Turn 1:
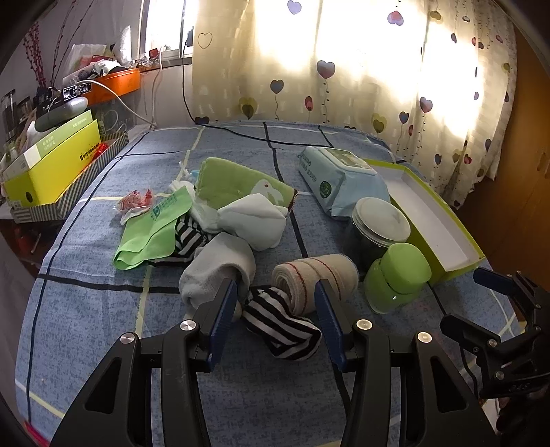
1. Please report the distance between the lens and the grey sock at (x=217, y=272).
148 mm.
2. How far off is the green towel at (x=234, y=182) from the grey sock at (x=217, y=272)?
113 mm.
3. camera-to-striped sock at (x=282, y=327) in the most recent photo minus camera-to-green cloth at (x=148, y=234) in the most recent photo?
-78 mm.
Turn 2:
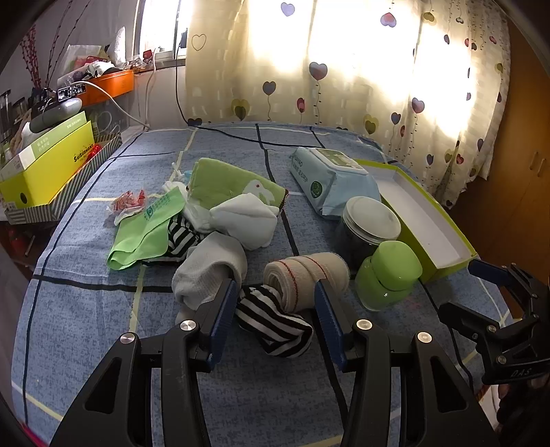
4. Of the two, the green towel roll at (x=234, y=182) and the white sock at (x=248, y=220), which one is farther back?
The green towel roll.
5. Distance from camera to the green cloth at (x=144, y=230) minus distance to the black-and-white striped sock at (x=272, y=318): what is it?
70 mm.
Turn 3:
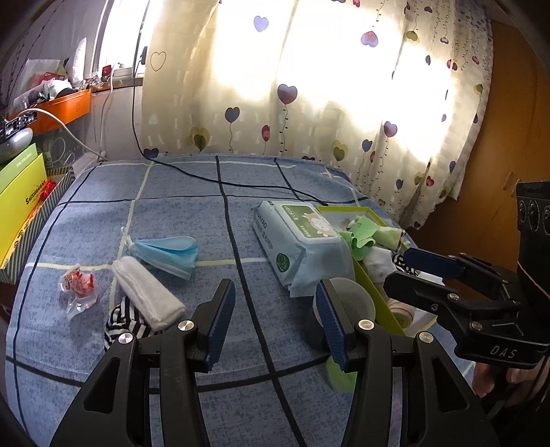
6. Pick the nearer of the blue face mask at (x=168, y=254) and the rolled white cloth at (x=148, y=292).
The rolled white cloth.
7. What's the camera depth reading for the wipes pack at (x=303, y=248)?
240 mm.
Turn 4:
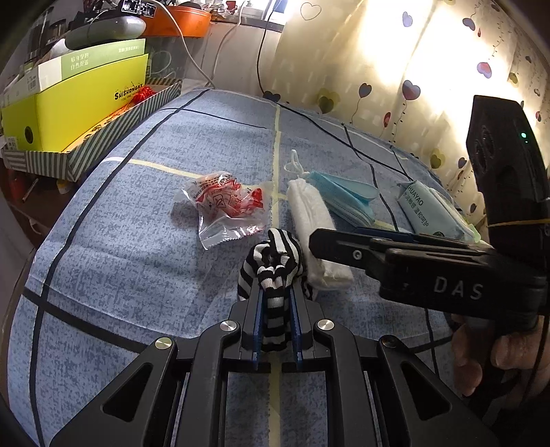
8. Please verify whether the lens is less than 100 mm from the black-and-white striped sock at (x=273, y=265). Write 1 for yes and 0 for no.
0
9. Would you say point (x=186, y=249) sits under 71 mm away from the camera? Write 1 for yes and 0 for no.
0
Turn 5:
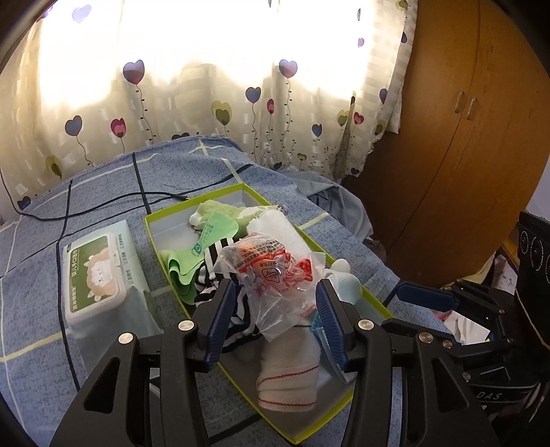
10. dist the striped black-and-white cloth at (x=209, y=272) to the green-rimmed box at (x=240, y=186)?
188 mm.
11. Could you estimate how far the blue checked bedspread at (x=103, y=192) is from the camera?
296 mm.
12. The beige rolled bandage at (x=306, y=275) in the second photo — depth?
158 mm.
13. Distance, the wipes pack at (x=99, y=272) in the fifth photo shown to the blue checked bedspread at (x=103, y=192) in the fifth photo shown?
264 mm.
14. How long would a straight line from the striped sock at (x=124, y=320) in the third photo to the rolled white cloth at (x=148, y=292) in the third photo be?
42 mm.
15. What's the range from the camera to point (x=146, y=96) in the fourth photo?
284 mm.
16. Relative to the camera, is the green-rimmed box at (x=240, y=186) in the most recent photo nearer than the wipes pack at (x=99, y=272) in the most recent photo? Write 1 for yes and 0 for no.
0
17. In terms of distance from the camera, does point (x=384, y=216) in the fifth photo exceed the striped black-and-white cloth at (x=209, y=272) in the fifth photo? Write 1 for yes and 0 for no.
1
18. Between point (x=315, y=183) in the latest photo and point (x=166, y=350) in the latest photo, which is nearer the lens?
Point (x=166, y=350) in the latest photo.
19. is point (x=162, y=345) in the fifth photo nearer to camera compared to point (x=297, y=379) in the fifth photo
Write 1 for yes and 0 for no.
1
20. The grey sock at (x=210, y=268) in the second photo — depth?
149 mm.
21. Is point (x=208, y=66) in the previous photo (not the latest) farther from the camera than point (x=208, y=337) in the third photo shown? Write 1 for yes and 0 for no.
1
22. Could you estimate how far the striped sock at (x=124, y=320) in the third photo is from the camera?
153 mm.
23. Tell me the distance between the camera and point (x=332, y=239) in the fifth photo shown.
291 mm.
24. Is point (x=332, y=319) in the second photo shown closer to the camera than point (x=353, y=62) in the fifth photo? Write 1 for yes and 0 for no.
1
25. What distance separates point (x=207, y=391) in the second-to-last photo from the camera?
46 mm.
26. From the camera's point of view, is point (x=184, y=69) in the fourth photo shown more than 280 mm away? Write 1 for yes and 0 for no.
1
